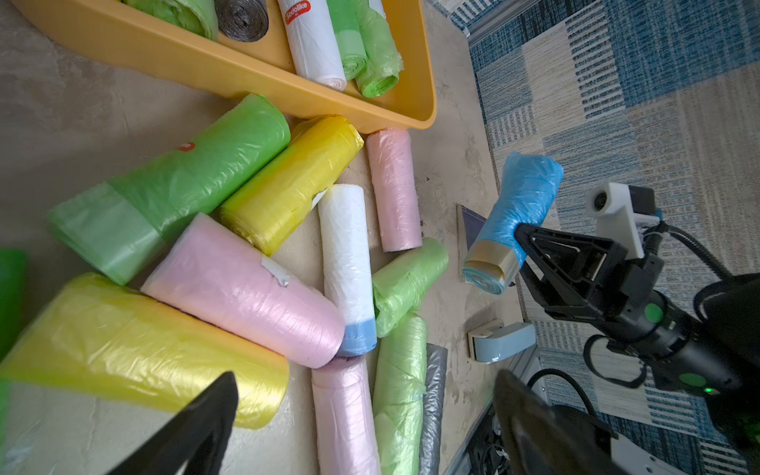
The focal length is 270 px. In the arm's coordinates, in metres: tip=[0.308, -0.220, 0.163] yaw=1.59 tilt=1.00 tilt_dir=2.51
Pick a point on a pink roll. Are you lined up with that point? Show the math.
Pink roll: at (215, 278)
Spot straight below the gripper: (250, 348)
Offset right in the image ≈ -0.029 m
Offset up in the image ≈ 0.039 m
Image right, in the arm's axes = (cos(yaw), sin(yaw)) = (cos(1.59), sin(1.59)) = (-0.019, 1.000)
Image up, in the arm's axes = (-sin(yaw), cos(yaw)) = (-1.000, -0.019)
Move = offset right × image right + offset up × image up = -0.029 × (-0.019, 1.000) + 0.039 × (-1.000, -0.019) = (-0.038, -0.030) m
Target = tip + move = (0.308, -0.220) + (-0.038, -0.030) = (0.270, -0.250) m
Length of the move = √((-0.038)² + (-0.030)²) = 0.048 m
Lined up (within 0.02 m)? 0.048 ≥ 0.02, so no
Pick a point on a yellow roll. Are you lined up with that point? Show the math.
Yellow roll: at (107, 343)
Spot straight below the gripper: (250, 348)
Offset right in the image ≈ -0.069 m
Offset up in the image ≈ 0.008 m
Image right, in the arm's axes = (cos(yaw), sin(yaw)) = (cos(1.59), sin(1.59)) = (-0.019, 1.000)
Image up, in the arm's axes = (-sin(yaw), cos(yaw)) = (-1.000, -0.019)
Move = offset right × image right + offset up × image up = -0.069 × (-0.019, 1.000) + 0.008 × (-1.000, -0.019) = (-0.007, -0.069) m
Target = tip + move = (0.308, -0.220) + (-0.007, -0.069) = (0.301, -0.289) m
Length of the move = √((-0.007)² + (-0.069)²) = 0.069 m
Lined up (within 0.02 m)? 0.069 ≥ 0.02, so no
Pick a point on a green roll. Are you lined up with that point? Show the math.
Green roll: at (125, 220)
Spot straight below the gripper: (250, 348)
Offset right in the image ≈ -0.073 m
Offset up in the image ≈ 0.064 m
Image right, in the arm's axes = (cos(yaw), sin(yaw)) = (cos(1.59), sin(1.59)) = (-0.019, 1.000)
Image up, in the arm's axes = (-sin(yaw), cos(yaw)) = (-1.000, -0.019)
Move = offset right × image right + offset up × image up = -0.073 × (-0.019, 1.000) + 0.064 × (-1.000, -0.019) = (-0.063, -0.074) m
Target = tip + move = (0.308, -0.220) + (-0.063, -0.074) = (0.245, -0.294) m
Length of the move = √((-0.063)² + (-0.074)²) = 0.097 m
Lined up (within 0.02 m)? 0.097 ≥ 0.02, so no
